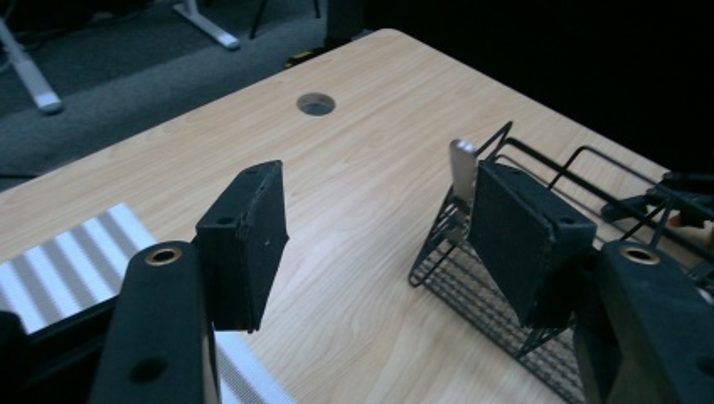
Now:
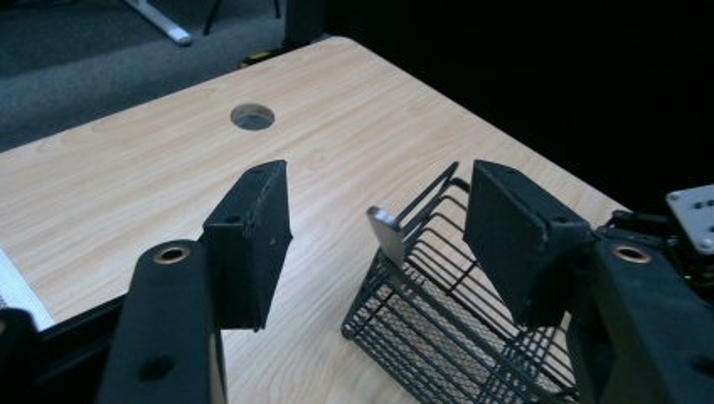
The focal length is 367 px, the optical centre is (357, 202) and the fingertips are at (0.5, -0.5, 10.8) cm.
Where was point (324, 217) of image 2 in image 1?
[386, 188]
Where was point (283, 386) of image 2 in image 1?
[362, 322]
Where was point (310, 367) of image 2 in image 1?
[383, 309]
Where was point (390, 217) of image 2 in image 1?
[469, 147]
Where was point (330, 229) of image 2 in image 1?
[392, 198]
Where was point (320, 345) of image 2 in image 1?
[391, 292]
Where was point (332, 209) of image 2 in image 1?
[393, 181]
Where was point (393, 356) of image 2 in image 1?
[460, 294]
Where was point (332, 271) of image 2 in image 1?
[397, 232]
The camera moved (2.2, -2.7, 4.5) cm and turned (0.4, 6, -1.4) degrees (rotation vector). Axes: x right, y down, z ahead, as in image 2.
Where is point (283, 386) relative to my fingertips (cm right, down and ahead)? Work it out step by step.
In image 1: (362, 322)
Lens distortion: small
With the camera's turn undone = (362, 322) rotated by (-0.4, -6, 1.4) degrees = (320, 325)
Shift in y = 325 - 386 = -61 px
Pixels from centre = 325 - 202 = 123 px
Depth = (focal length × move down - pixels from centre × move ahead) / shift = (367 × (-2.7) - 123 × 4.5) / (-61) = (-990.9 - 553.5) / (-61) = -1544.4 / (-61) = 25.3 cm
Right of the camera = (x - centre x) × depth / focal length = (283 - 357) × 25.3 / 367 = -5.1 cm
Down from the camera = (y - centre y) × depth / focal length = (386 - 202) × 25.3 / 367 = 12.7 cm
Offset = (right, down, depth) - fingertips = (-5.1, 12.7, 25.3) - (0.5, -0.5, 10.8) = (-5.6, 13.2, 14.5) cm
Between the fingers? no
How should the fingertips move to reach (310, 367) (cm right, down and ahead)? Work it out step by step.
In image 1: (383, 309)
Lens distortion: small
With the camera's turn undone = (383, 309) rotated by (-0.4, -6, 1.4) degrees = (342, 312)
Shift in y = 312 - 367 = -55 px
Pixels from centre = 312 - 202 = 110 px
Depth = (focal length × move down - pixels from centre × move ahead) / shift = (367 × (-2.7) - 110 × 4.5) / (-55) = (-990.9 - 495) / (-55) = -1485.9 / (-55) = 27.0 cm
Right of the camera = (x - centre x) × depth / focal length = (310 - 357) × 27.0 / 367 = -3.5 cm
Down from the camera = (y - centre y) × depth / focal length = (367 - 202) × 27.0 / 367 = 12.1 cm
Offset = (right, down, depth) - fingertips = (-3.5, 12.1, 27.0) - (0.5, -0.5, 10.8) = (-4.0, 12.6, 16.2) cm
Between the fingers? no
